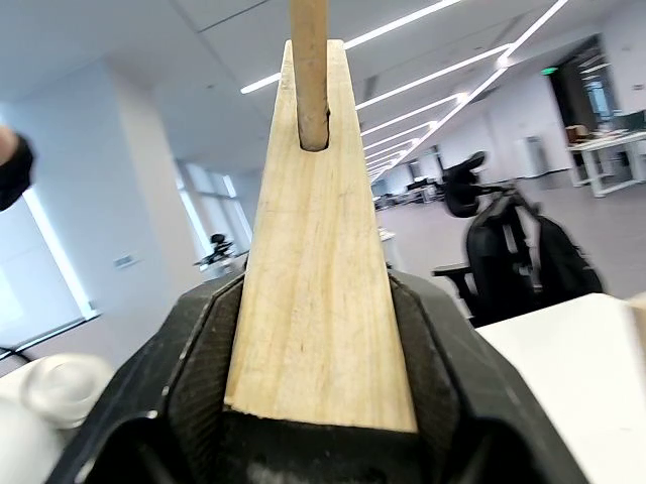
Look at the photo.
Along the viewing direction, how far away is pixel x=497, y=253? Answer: 0.848 metres
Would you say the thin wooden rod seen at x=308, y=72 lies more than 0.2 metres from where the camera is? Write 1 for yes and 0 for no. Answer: 0
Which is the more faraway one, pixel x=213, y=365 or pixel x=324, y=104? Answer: pixel x=324, y=104
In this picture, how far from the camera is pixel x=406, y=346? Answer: 0.070 metres
